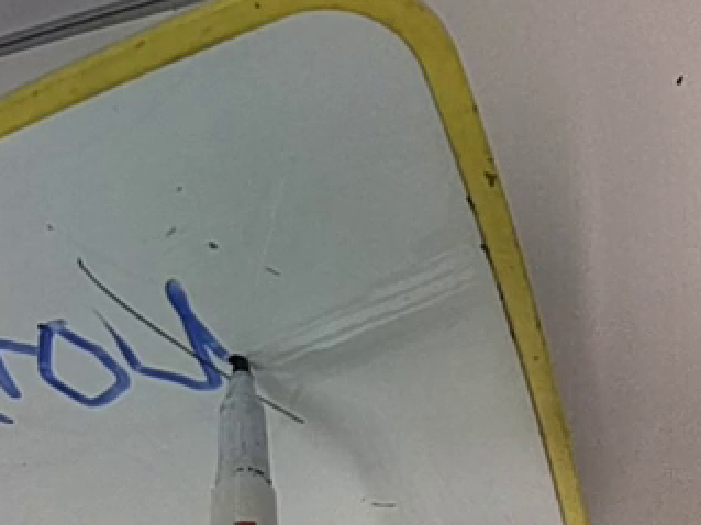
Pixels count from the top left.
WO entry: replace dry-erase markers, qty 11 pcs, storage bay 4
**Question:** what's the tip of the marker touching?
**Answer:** The marker tip is on the whiteboard, at the end of the blue writing.

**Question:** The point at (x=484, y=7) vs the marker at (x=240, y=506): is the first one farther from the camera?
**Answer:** Yep.

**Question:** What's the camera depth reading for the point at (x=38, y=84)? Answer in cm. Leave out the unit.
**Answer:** 11

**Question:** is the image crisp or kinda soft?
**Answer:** It's a bit soft and grainy, with fairly dull lighting.

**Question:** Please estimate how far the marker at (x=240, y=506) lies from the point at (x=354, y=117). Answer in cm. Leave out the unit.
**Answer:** 6

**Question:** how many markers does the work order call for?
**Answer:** The work order calls for 11 pcs.

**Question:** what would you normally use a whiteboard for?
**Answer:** It's for writing or drawing things you can wipe off later.

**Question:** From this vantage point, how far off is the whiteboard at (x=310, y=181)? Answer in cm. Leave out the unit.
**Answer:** 12

